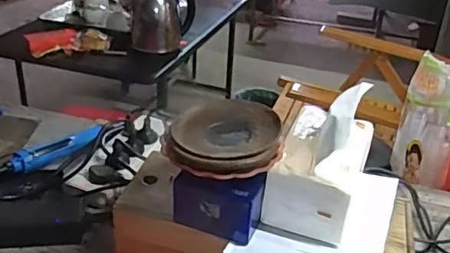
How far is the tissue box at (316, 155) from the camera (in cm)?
58.7
